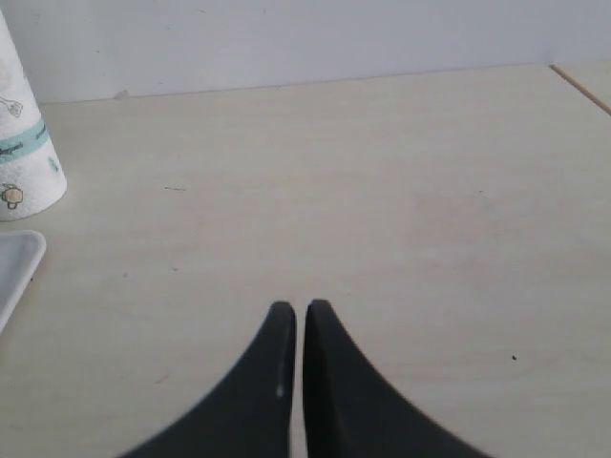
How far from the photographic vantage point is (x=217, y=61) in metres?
0.636

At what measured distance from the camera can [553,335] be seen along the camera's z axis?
0.305 meters

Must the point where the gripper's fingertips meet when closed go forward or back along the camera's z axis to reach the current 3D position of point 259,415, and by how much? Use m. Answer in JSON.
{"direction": "back", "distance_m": 0.052}

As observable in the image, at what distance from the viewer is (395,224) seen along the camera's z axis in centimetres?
40.3

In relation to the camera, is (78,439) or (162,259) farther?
(162,259)

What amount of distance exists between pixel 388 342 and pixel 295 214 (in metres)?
0.155

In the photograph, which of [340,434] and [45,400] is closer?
[340,434]

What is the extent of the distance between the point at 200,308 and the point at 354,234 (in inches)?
5.50

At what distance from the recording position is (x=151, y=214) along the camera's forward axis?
1.442ft

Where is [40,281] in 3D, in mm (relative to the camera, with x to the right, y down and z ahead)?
(-209, 58, 377)

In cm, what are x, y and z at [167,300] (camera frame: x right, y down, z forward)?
(-10.2, 6.8, 35.2)

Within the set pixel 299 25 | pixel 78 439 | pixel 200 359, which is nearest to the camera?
pixel 78 439

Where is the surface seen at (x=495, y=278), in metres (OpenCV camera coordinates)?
(0.140, 0.051, 0.347)

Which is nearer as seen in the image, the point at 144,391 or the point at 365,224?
the point at 144,391

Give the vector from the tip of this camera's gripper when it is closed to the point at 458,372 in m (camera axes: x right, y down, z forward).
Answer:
(0.095, 0.068, 0.168)

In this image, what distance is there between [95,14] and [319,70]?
291mm

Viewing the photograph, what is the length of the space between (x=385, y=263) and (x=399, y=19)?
382mm

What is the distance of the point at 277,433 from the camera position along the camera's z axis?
6.5 centimetres

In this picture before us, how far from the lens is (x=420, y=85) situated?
0.628 metres

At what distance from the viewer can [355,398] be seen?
74 millimetres

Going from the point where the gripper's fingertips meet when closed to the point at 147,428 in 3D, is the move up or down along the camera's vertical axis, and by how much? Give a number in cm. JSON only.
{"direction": "down", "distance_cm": 9.5}

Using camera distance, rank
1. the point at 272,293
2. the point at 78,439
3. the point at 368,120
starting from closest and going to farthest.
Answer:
the point at 78,439
the point at 272,293
the point at 368,120

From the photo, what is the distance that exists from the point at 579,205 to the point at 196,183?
352 millimetres

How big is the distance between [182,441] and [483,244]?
35.3cm

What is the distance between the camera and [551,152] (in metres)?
0.478

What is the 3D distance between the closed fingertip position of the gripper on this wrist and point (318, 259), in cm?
25.6

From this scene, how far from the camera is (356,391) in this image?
7.7 cm
